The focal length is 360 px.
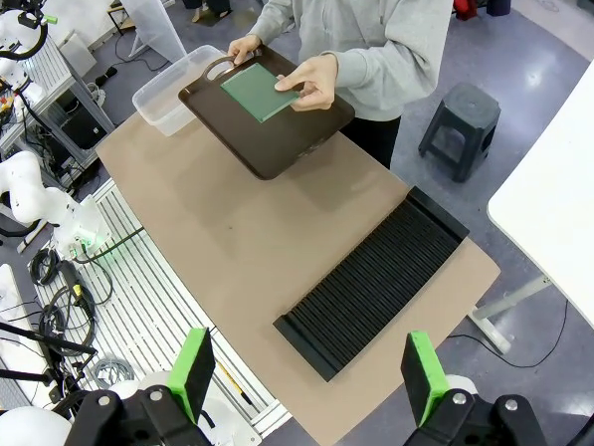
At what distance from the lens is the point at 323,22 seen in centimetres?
77.7

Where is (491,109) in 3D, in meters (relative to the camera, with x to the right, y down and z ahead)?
(0.963, -0.579, 1.532)

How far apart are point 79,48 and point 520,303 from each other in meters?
3.82

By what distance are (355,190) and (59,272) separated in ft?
3.49

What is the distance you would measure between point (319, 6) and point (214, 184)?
55.4 cm

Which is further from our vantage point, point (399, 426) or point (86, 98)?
point (86, 98)

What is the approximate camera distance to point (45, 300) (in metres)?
1.05

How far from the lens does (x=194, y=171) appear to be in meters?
1.01

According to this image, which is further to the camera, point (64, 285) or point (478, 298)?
point (64, 285)

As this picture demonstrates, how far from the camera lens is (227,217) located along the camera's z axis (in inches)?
36.76

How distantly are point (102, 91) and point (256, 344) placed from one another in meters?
2.70

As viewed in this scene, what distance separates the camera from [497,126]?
1.96 m

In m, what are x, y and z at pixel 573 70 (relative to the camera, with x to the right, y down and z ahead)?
(2.259, -1.293, 2.088)

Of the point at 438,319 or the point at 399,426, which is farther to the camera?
the point at 399,426

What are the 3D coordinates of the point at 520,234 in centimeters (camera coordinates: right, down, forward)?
(59.3, 2.5, 81.3)

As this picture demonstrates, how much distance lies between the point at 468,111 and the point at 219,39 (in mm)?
2021

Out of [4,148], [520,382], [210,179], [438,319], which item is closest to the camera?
[438,319]

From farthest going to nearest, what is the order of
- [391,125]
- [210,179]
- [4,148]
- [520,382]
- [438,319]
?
1. [4,148]
2. [520,382]
3. [391,125]
4. [210,179]
5. [438,319]

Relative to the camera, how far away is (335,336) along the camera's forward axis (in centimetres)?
76.0

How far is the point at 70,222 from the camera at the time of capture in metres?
1.01

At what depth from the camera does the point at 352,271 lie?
0.81m

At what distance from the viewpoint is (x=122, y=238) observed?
1.11 meters

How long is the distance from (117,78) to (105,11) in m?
0.87
